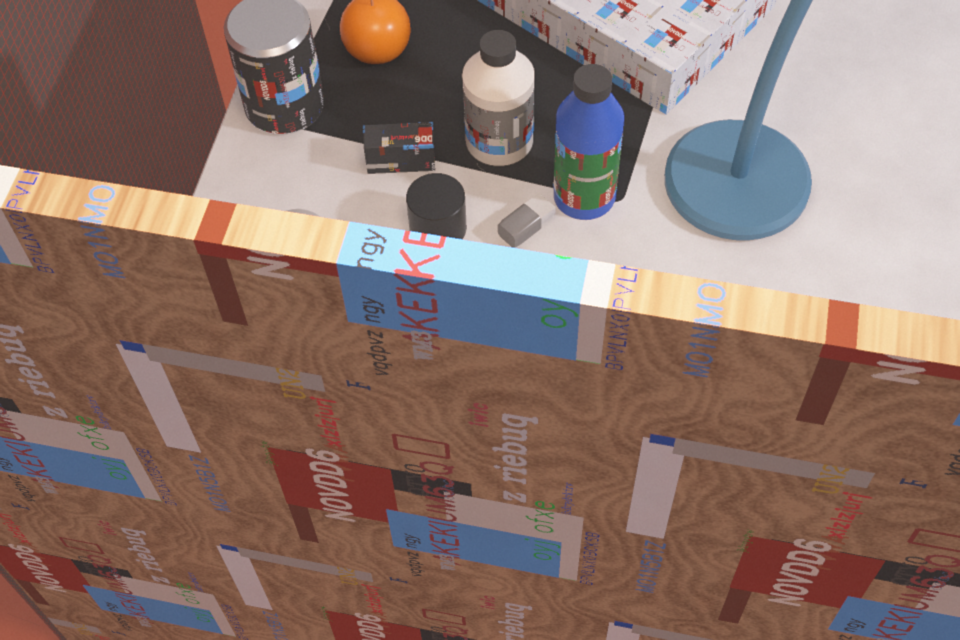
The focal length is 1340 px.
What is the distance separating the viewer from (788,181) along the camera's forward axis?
115.7 centimetres

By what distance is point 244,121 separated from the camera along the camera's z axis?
1229 mm

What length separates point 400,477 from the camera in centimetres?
67.9

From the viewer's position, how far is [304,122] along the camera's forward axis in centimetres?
121.1

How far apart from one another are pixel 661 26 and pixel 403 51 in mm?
245

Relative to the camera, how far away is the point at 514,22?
4.214 feet

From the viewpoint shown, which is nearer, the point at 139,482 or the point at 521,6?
the point at 139,482

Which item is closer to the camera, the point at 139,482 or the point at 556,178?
the point at 139,482

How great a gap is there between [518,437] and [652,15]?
697 mm

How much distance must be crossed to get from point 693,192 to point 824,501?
0.584m

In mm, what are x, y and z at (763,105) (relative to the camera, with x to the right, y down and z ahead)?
(229, -173, 1083)

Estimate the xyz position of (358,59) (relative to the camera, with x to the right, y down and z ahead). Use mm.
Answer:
(-113, -243, 1248)

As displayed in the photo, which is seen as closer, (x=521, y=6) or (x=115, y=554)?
(x=115, y=554)

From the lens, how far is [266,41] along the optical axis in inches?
44.55

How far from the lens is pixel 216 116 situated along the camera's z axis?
202.6 cm

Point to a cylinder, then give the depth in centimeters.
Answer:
[437, 206], 111.6 centimeters

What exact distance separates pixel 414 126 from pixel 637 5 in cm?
23.6

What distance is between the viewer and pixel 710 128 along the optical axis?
1.190 m

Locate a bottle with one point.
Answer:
(498,101)
